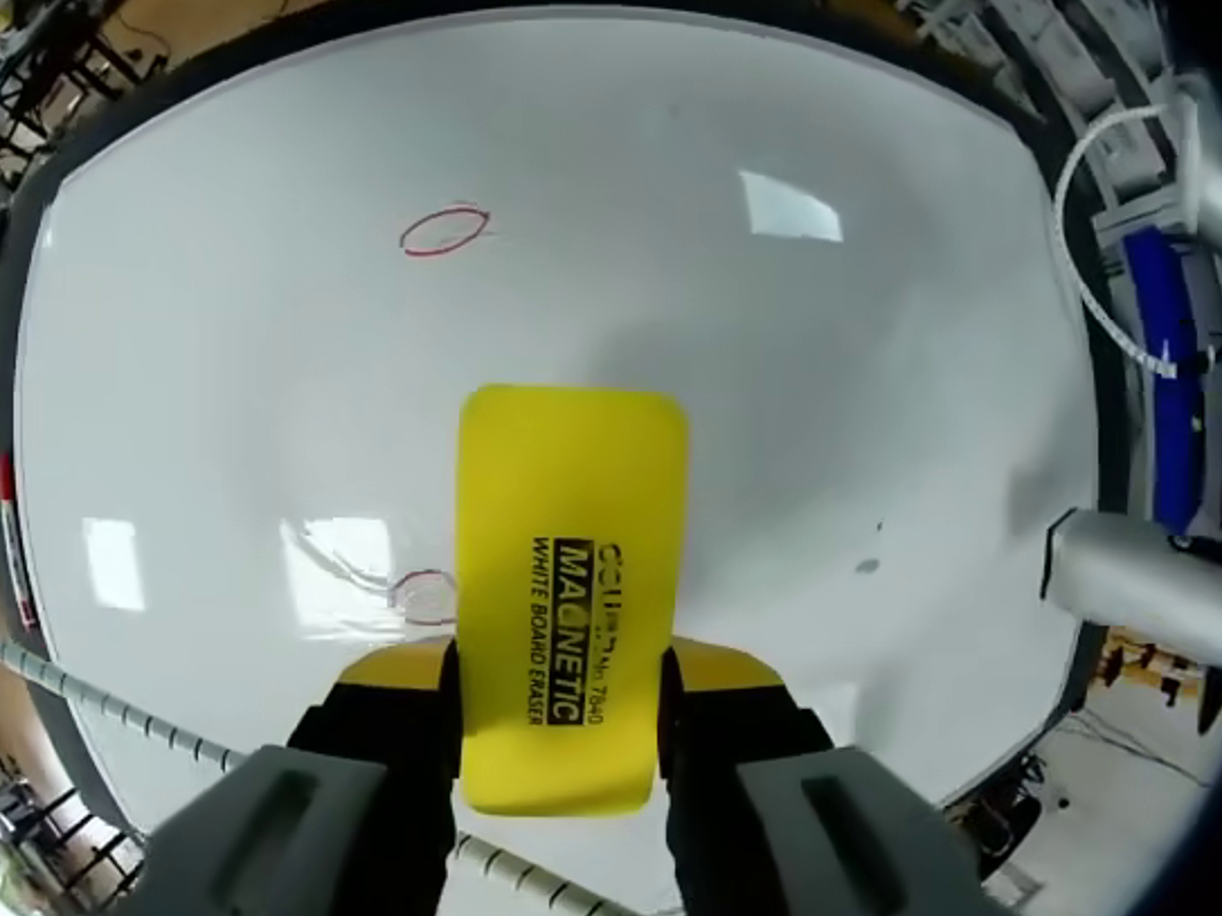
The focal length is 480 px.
Tell me if the eraser is wider than 1 inch.
[A] No
[B] Yes
[B]
Depth reading at the eraser?
[A] 1.8 inches
[B] 0.5 inches
[C] 0.9 inches
[D] 3.6 inches
[D]
